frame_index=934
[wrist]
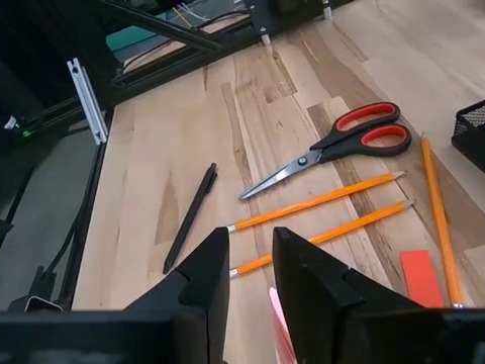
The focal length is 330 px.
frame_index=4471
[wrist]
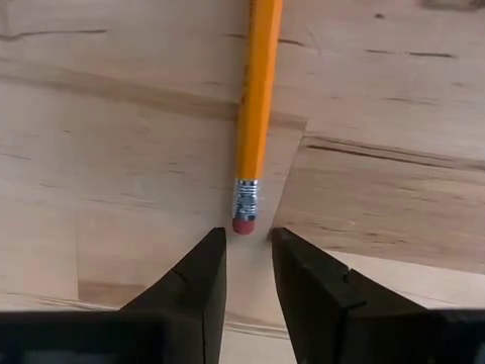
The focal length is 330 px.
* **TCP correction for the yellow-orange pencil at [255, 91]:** 0.003 m to the left, then 0.048 m up
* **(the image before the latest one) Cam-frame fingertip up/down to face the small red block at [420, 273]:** Down
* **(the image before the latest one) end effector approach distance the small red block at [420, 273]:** 0.108 m
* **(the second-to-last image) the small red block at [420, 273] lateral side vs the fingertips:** Right
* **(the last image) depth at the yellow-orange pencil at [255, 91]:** 0.082 m
